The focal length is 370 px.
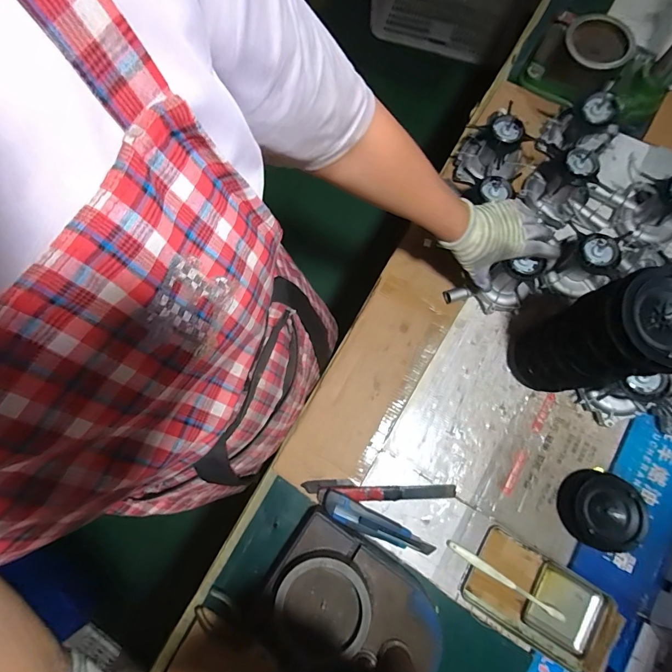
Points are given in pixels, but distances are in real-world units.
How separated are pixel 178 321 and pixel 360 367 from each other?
0.471m

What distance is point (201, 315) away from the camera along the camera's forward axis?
0.652 feet

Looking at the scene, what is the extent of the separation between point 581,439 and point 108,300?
2.264ft

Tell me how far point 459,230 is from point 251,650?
25.81 inches

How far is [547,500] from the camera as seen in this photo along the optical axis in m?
0.589

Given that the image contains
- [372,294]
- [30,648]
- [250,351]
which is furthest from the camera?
[372,294]

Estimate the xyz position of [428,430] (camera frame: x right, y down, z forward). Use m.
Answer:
(0.151, 0.155, 0.613)

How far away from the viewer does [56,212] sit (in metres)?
0.136

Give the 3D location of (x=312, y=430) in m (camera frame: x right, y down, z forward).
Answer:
(-0.039, 0.157, 0.623)

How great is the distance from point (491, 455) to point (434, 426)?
10.0 centimetres

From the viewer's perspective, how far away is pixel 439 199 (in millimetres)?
439

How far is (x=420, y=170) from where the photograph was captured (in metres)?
0.405

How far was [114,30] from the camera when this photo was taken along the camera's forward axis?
12.9 cm

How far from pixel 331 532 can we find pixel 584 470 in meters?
0.403

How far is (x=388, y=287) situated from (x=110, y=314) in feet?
1.780

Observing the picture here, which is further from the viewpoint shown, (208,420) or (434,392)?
(434,392)

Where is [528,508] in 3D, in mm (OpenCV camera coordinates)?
(301, 270, 586)

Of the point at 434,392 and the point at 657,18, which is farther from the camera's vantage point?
the point at 657,18

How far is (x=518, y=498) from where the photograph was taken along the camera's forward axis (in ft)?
1.935

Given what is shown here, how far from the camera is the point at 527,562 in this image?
1.841ft

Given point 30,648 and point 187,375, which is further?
point 30,648

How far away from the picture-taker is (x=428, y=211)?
1.456 feet

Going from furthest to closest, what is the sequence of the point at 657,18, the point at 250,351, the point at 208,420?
1. the point at 657,18
2. the point at 250,351
3. the point at 208,420
